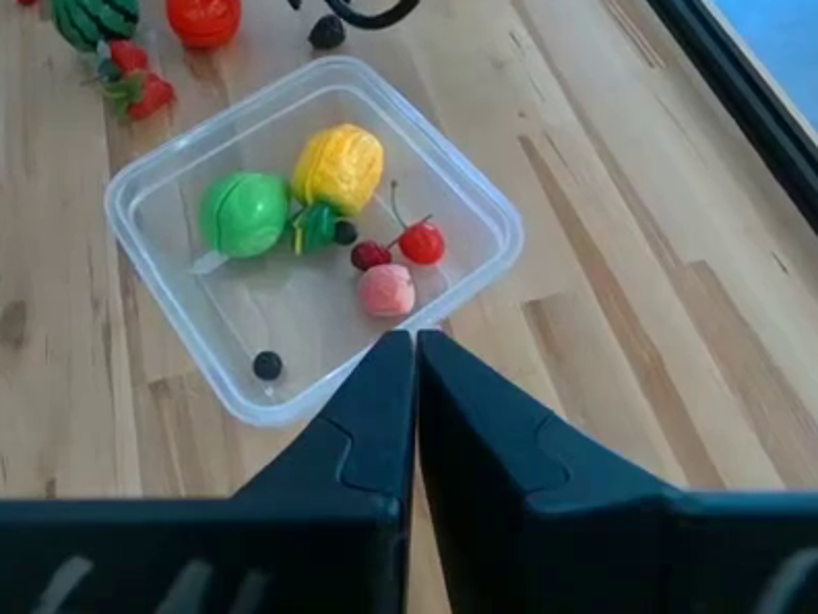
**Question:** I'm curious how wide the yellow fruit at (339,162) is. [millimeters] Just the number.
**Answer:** 47

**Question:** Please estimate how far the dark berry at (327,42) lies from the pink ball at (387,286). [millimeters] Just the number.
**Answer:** 205

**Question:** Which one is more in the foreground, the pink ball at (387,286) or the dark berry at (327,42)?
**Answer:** pink ball

